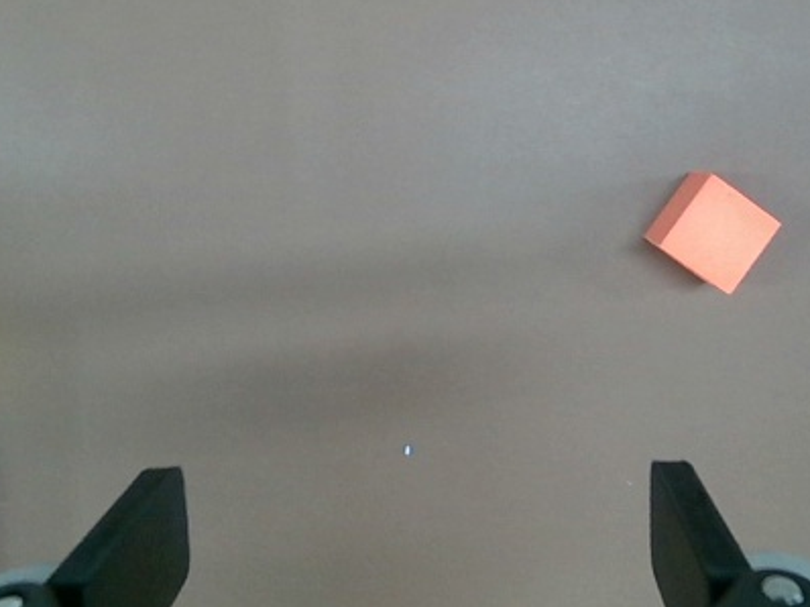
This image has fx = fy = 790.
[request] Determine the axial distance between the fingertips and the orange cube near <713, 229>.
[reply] 14.6 inches
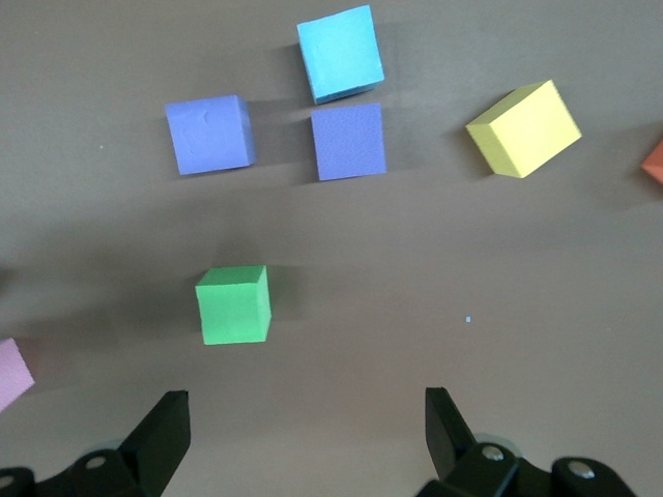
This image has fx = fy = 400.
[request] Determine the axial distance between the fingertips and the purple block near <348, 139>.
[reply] 8.0 inches
